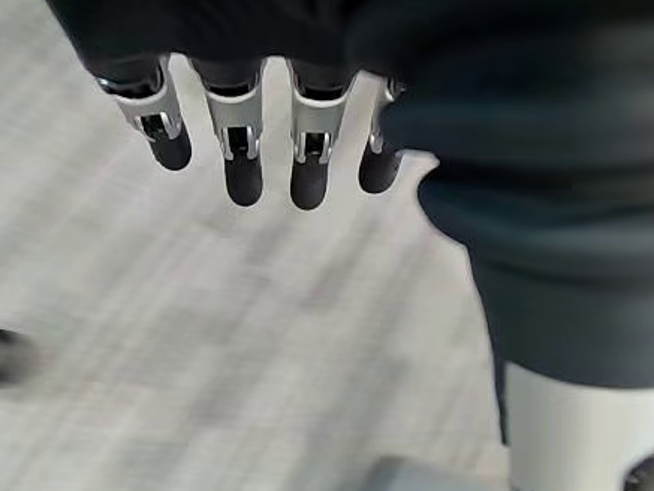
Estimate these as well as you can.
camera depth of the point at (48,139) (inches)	21.4
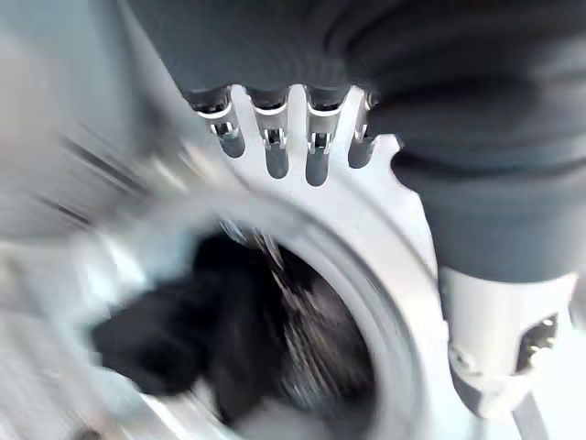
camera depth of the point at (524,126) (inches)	1.9
